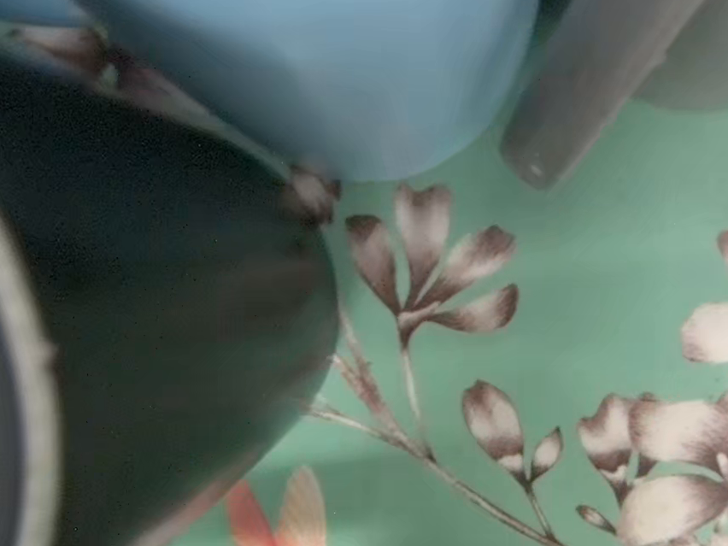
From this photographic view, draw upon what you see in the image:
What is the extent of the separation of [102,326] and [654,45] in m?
0.075

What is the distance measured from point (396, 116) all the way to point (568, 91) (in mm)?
32

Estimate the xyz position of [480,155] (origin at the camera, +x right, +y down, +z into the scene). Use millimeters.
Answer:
(29, -26, 142)

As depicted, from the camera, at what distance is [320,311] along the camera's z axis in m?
0.134

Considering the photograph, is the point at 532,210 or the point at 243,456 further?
the point at 532,210

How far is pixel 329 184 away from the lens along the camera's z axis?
0.150 m

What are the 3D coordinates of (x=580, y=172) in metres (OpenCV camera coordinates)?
(0.053, -0.023, 0.138)

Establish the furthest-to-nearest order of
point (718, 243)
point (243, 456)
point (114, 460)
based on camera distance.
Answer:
point (718, 243) → point (243, 456) → point (114, 460)

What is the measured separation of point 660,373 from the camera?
134 mm

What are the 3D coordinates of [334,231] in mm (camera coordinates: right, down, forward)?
(-6, -9, 150)

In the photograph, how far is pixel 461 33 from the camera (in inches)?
3.53

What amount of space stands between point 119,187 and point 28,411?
0.027 m

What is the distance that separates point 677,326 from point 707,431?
0.091ft

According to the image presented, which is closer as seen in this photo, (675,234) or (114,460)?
(114,460)

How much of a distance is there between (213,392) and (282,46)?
0.042 m

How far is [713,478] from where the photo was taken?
131 millimetres

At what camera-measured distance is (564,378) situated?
0.139 metres

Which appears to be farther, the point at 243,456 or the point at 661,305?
the point at 661,305

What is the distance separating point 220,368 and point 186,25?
0.127 feet

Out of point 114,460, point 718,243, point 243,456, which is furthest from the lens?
point 718,243

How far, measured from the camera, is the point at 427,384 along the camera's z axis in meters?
0.146

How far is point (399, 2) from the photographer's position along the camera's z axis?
7.5 centimetres

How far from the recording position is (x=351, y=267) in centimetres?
14.9
